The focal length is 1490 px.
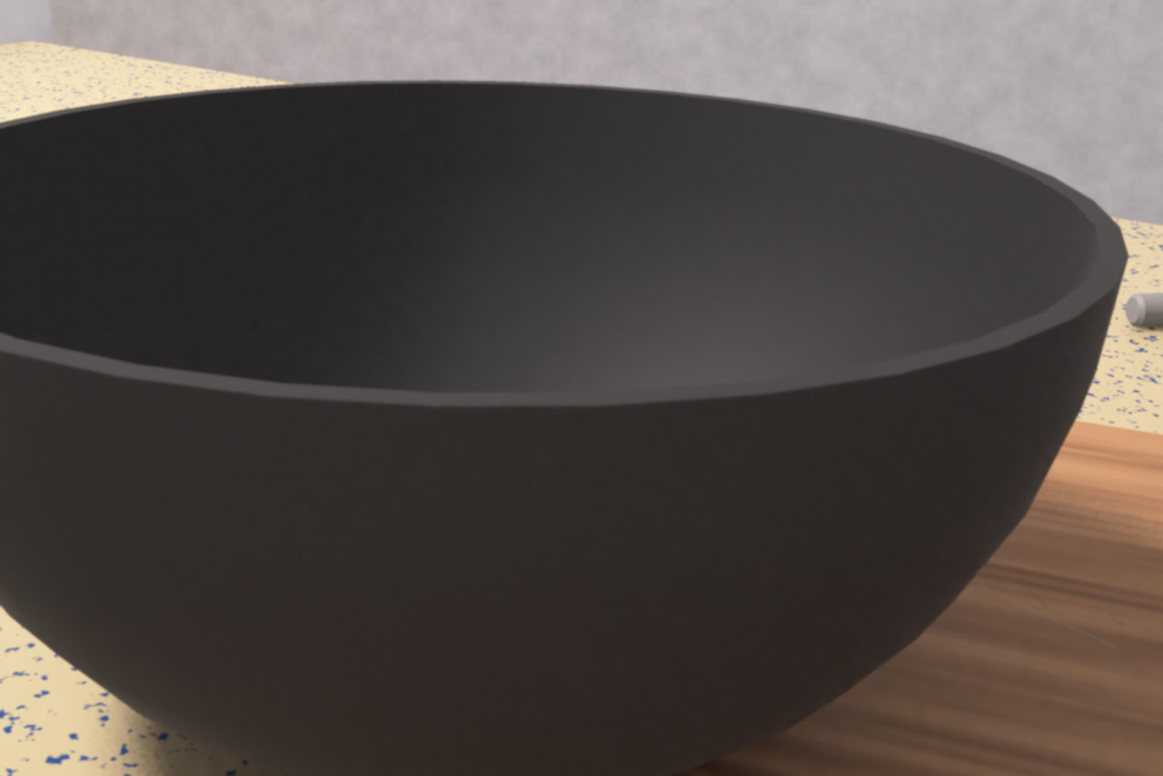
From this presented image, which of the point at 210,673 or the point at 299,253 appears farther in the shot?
the point at 299,253

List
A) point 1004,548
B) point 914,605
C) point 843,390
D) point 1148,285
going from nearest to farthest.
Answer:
point 843,390, point 914,605, point 1004,548, point 1148,285

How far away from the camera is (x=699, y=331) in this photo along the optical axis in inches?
10.13

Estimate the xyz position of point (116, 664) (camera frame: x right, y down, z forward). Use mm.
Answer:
(-46, 27, 148)

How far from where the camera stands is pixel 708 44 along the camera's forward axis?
3.654 meters

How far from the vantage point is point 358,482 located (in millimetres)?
123

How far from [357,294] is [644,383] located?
0.052m

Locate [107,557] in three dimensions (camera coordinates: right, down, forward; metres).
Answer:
(-0.043, 0.015, 0.134)

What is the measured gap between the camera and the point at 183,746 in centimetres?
19.3

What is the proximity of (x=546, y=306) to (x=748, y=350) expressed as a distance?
0.038 m

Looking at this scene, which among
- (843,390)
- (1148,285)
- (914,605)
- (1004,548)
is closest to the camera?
(843,390)

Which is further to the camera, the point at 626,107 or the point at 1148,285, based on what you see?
the point at 1148,285

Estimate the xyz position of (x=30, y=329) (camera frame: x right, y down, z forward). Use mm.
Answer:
(-80, -9, 217)

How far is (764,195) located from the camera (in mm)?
253

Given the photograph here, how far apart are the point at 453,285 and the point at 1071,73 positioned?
347.5 cm

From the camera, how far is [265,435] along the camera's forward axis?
0.122 metres

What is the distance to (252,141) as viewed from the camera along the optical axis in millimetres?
250

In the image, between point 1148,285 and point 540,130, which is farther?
point 1148,285

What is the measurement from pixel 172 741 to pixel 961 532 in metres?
0.106

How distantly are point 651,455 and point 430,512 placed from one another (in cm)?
1.9

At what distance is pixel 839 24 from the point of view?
11.679 feet

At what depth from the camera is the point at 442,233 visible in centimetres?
26.6
